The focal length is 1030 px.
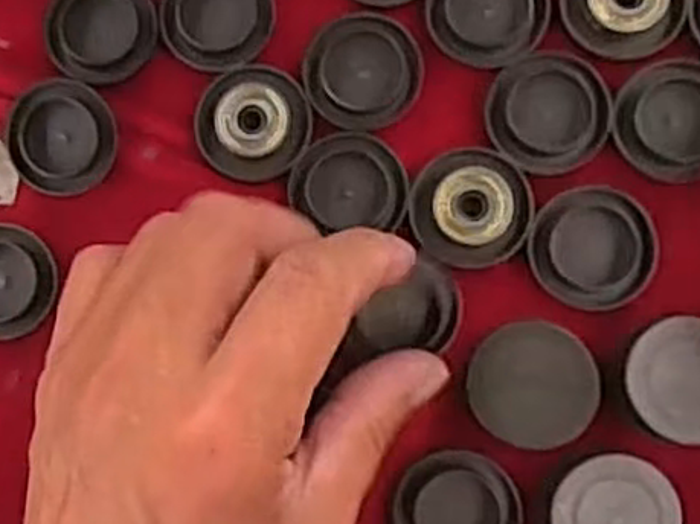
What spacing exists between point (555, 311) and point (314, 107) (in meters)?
0.087

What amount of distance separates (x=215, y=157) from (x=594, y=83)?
0.350ft

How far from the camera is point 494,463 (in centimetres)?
28.8

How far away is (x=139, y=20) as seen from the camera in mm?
296

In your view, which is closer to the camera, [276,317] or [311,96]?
[276,317]

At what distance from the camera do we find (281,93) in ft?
0.963

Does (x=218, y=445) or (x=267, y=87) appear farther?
(x=267, y=87)

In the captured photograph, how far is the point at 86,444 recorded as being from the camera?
8.74 inches

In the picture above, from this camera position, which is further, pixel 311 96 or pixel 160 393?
pixel 311 96

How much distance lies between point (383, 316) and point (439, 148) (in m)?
0.051

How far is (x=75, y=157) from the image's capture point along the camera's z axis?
0.970 feet

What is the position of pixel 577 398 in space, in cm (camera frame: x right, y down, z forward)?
(5.7, 3.5, 27.6)

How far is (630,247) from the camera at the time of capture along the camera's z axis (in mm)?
292

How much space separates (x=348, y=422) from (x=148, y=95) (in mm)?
113

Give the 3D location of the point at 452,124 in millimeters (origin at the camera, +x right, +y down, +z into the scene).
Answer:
(28, -39, 297)

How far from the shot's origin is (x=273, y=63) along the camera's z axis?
0.297m

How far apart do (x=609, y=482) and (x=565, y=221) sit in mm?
70

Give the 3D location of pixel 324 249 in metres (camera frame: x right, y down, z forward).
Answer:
(-0.006, -0.003, 0.237)

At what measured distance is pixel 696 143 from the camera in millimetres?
294

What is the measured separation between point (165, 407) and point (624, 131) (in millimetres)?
154

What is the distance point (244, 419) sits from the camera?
0.691 ft
